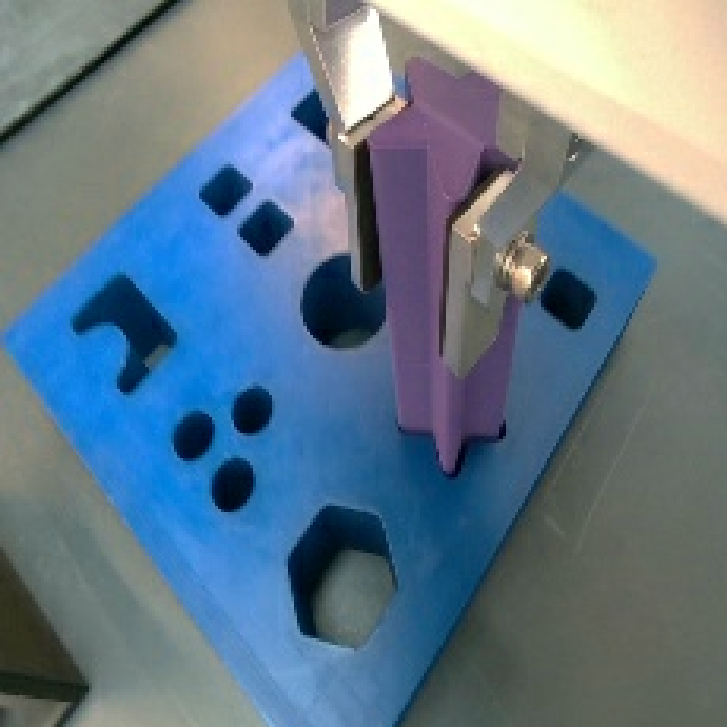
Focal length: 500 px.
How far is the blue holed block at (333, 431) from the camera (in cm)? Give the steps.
Actual span ≈ 23.0 cm
Opposite edges: (66, 271), (503, 533)
Span in the image = √((503 - 66)² + (533 - 271)²) = 510 px
Distance = focal length · actual span / span in the image = 500 · 23.0 / 510 = 22.5 cm
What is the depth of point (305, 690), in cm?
17.6
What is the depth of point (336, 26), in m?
0.125
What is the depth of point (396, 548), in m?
0.193
